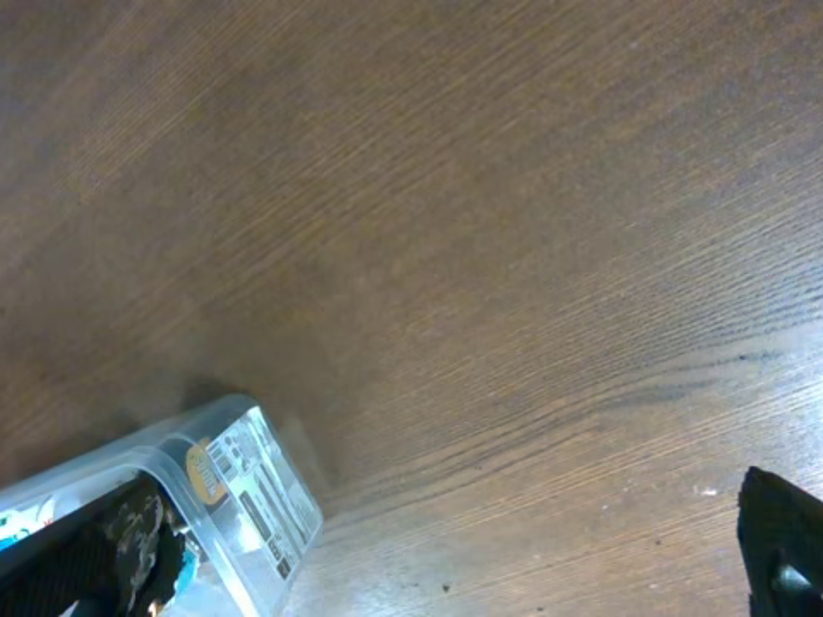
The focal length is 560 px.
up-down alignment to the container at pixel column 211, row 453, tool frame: down: 4.7 inches
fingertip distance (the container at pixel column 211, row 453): 9.1 inches
